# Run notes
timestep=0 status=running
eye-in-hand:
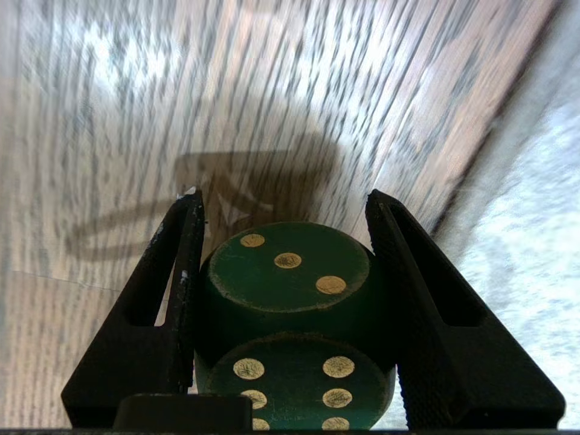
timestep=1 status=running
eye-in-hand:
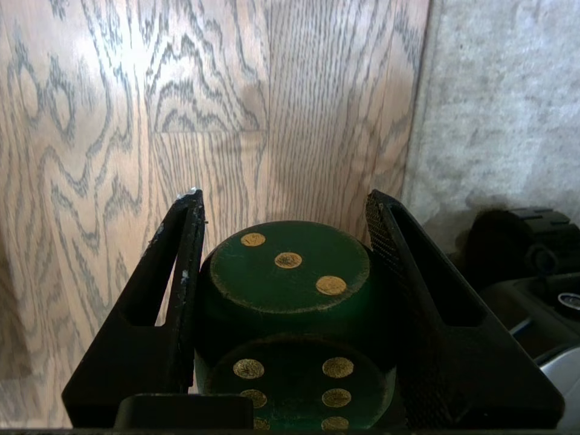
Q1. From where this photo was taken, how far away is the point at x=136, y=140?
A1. roughly 42.3 cm

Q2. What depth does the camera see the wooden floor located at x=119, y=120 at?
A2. roughly 41.1 cm

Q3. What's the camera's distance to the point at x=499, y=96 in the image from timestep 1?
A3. roughly 47.2 cm

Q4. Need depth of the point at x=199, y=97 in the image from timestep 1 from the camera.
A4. roughly 41.8 cm

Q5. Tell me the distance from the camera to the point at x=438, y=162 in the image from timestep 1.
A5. roughly 49.2 cm

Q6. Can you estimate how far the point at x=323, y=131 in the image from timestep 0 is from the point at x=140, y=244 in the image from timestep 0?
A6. roughly 8.9 cm

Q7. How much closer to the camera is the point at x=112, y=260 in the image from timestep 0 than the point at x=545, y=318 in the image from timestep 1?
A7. 15.1 cm

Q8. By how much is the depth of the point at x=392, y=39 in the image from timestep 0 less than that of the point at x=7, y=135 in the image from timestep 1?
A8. 25.0 cm

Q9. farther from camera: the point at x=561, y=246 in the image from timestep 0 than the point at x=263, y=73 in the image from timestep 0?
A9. yes

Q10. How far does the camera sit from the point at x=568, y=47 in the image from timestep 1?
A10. roughly 46.3 cm

